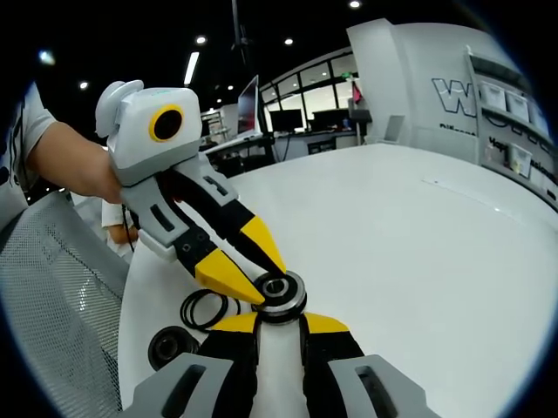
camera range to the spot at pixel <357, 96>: 186.6 cm
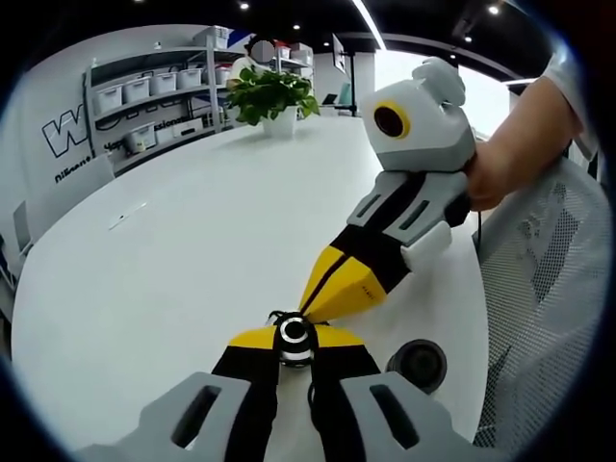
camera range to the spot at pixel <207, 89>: 180.9 cm
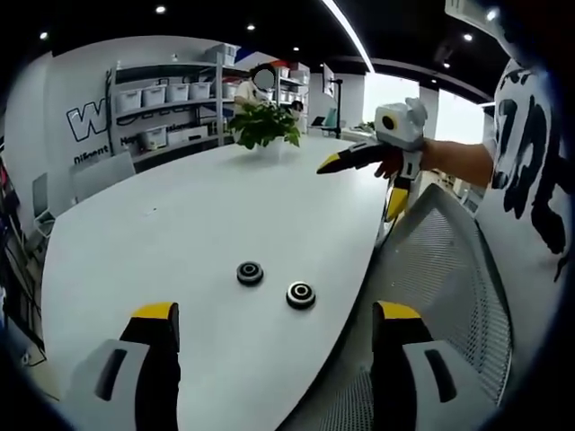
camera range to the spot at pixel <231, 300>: 26.8 cm
